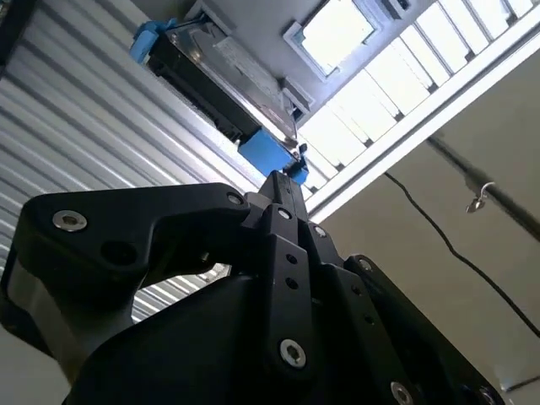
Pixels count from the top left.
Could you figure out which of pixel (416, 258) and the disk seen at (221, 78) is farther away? Pixel (416, 258) is further.
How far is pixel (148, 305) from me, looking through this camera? It's 49.5cm away.
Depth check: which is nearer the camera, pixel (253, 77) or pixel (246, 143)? Looks like pixel (246, 143).
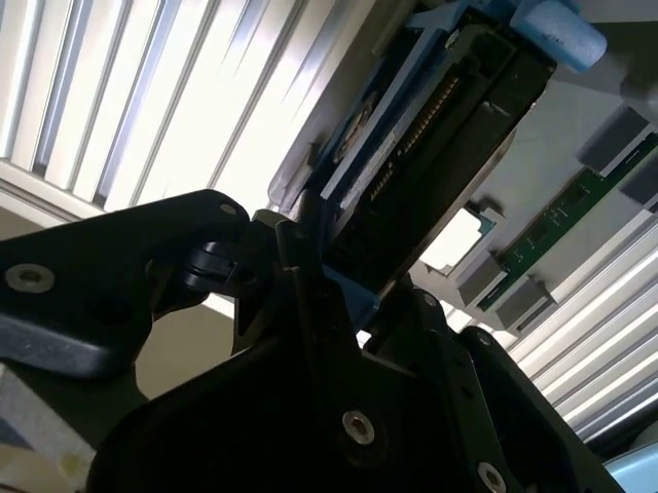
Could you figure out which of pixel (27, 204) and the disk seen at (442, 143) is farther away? Pixel (27, 204) is further.
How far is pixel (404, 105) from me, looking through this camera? It's 13.5cm away.
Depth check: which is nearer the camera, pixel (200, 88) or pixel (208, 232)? Looks like pixel (208, 232).
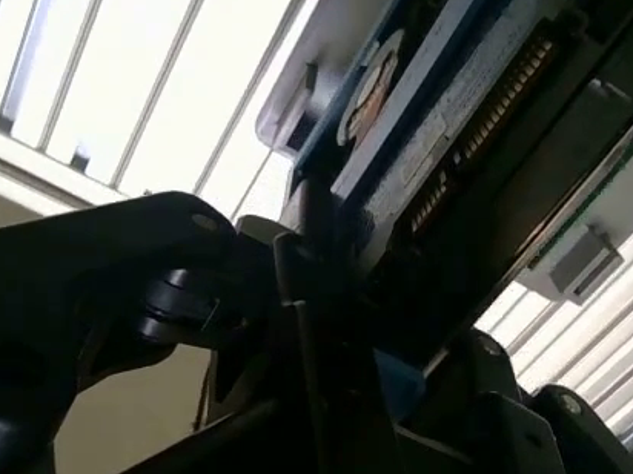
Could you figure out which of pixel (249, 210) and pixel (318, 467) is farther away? Pixel (249, 210) is further.
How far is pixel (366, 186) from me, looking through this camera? It's 14.4cm away.
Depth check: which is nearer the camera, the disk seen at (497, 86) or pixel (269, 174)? Looks like the disk seen at (497, 86).
